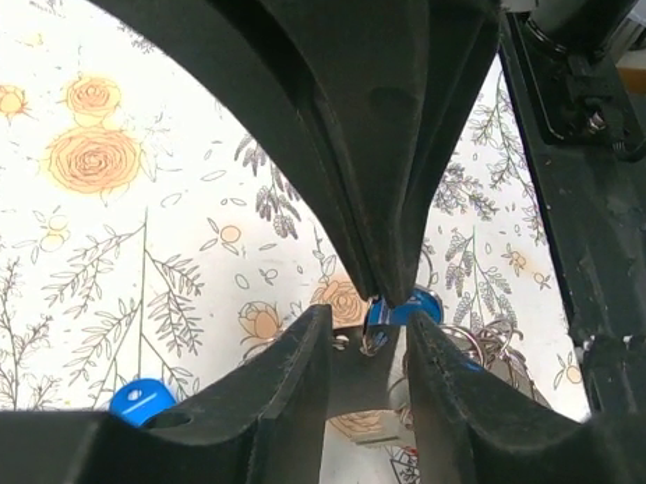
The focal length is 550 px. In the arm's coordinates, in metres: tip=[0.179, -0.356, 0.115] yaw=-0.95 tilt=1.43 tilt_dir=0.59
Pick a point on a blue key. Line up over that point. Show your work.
Blue key: at (394, 318)
Going straight down, the gripper lands at: (353, 350)
Error right in the picture ≈ 0.011 m
Error up in the picture ≈ 0.008 m
Picture right, in the arm's axes = (cos(yaw), sin(yaw)) = (cos(-0.95), sin(-0.95)) = (0.582, -0.813)
Picture up, in the arm's axes = (-sin(yaw), cos(yaw)) = (0.813, 0.582)
Move = error right × picture right + error up × picture up = 0.011 × (0.582, -0.813) + 0.008 × (0.813, 0.582) = (0.013, -0.004) m
New position = tip + move = (0.179, -0.356) + (0.013, -0.004) = (0.192, -0.360) m
Distance to move = √(0.013² + (-0.004)²) = 0.014 m
Lined up already (within 0.02 m)? 0.014 < 0.02, so yes
